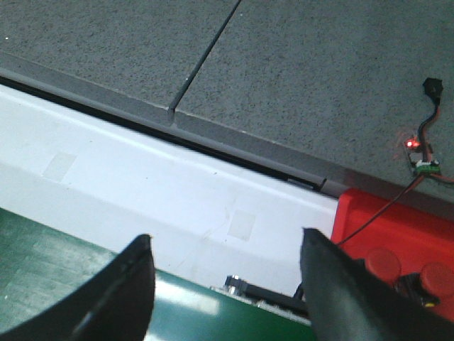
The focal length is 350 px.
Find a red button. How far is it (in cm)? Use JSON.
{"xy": [437, 275], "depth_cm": 37.6}
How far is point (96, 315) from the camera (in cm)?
6.9
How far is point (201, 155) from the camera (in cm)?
53.5
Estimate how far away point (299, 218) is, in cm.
48.7
